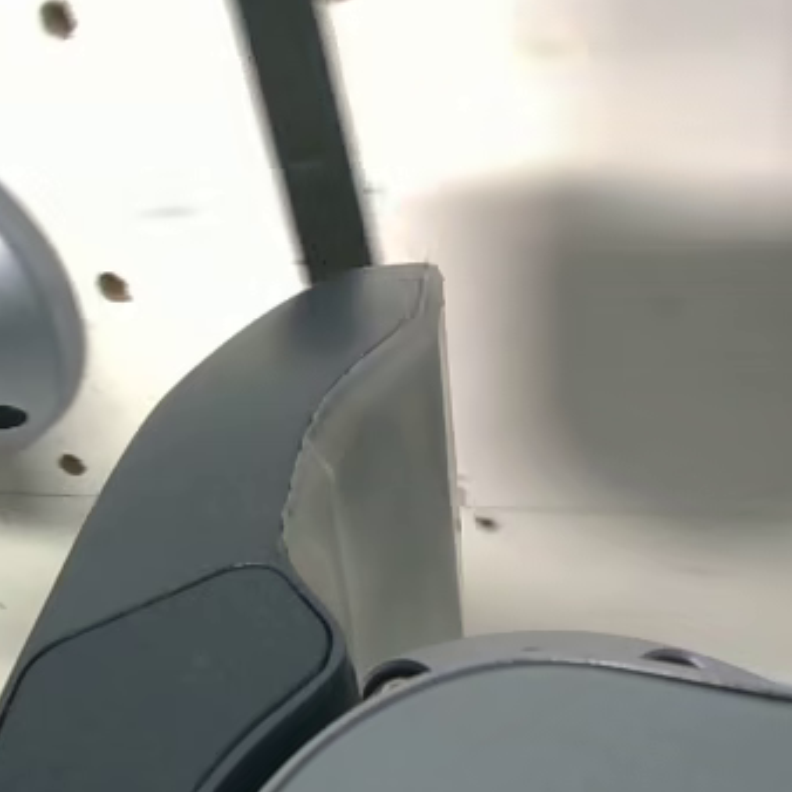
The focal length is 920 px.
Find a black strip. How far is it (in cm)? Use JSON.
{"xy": [280, 29], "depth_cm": 18.9}
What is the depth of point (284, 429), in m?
0.09
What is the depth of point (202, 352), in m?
0.24
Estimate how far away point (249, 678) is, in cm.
6.6
